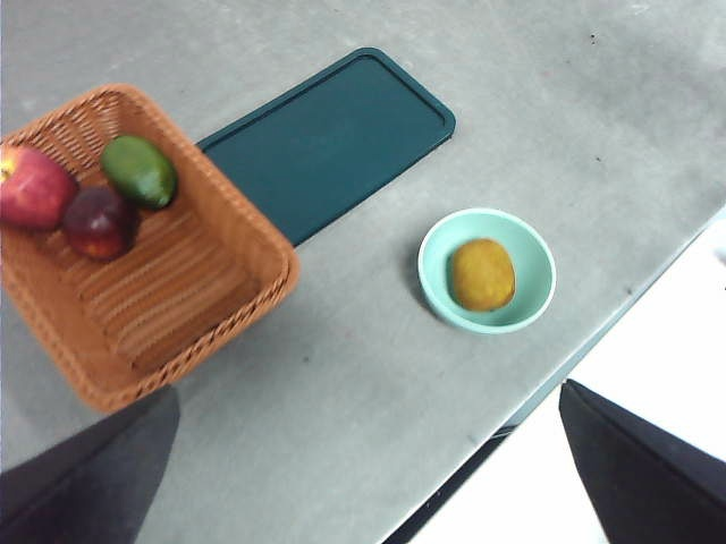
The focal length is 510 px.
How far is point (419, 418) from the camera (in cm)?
44.5
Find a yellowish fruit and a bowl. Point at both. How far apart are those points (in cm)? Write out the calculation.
Yellowish fruit: pixel (482, 273), depth ≈ 46.0 cm
Bowl: pixel (428, 266), depth ≈ 48.7 cm
Gap across the image ≈ 4.6 cm
Depth gap = 48.7 − 46.0 = 2.7 cm
Distance = √(gap across the image² + depth gap²) = √(4.6² + 2.7²) = 5.3 cm
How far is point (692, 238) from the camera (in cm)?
54.5
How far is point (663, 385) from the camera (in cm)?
46.9
